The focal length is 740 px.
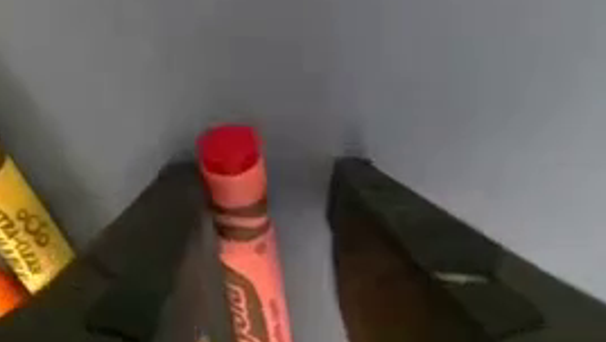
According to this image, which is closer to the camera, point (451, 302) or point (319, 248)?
point (451, 302)

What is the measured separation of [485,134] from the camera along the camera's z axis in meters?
0.100

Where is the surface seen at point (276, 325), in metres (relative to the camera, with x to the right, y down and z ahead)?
(-0.004, 0.021, 0.106)

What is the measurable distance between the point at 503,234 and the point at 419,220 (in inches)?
1.14

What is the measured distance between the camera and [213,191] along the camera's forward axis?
0.095 metres

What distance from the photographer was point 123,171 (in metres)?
0.094

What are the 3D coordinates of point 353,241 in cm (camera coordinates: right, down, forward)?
(0.6, 0.8, 9.4)

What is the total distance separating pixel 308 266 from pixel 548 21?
0.045 m

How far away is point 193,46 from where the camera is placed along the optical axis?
85 millimetres

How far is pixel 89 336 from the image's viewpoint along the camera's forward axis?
0.059 metres

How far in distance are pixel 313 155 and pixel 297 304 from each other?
26mm

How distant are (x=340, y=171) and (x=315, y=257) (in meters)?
0.014

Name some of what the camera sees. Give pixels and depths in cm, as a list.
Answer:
- red crayon [243, 286]: 10.2 cm

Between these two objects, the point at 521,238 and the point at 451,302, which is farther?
the point at 521,238

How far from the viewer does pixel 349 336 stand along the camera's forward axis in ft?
0.327

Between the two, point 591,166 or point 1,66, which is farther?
point 591,166

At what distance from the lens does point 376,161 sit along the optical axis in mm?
100

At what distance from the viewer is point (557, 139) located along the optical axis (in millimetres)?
102
